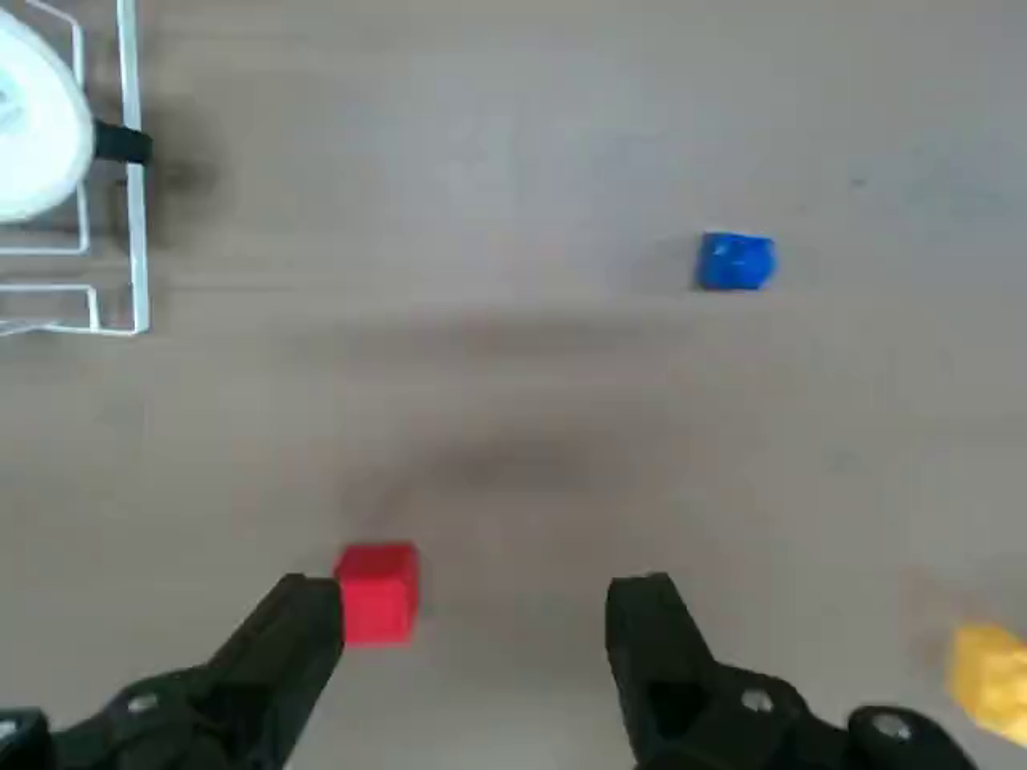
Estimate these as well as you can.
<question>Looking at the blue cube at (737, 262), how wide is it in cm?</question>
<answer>3.5</answer>
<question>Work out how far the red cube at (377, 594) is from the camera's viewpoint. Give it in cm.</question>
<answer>39.1</answer>
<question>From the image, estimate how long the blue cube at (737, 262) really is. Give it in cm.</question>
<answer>5.0</answer>
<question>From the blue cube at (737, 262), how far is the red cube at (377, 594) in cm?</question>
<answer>30.0</answer>
